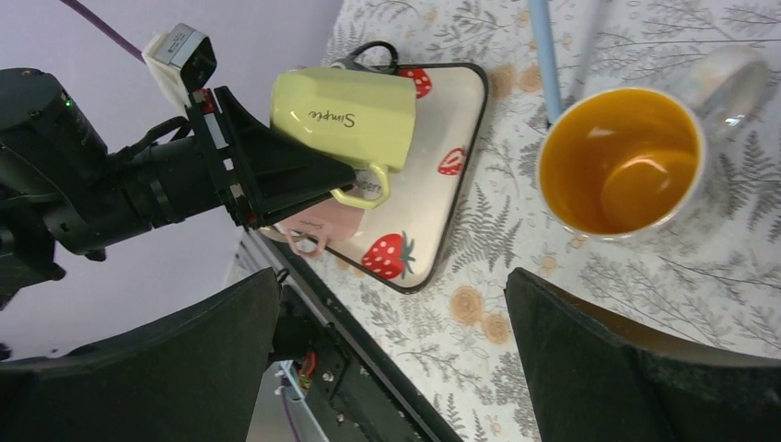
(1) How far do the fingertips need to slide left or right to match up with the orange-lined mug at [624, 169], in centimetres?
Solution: Right: 18 cm.
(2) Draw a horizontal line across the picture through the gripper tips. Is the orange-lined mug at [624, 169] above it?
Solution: Yes.
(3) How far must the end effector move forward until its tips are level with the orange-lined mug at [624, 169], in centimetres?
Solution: Roughly 15 cm.
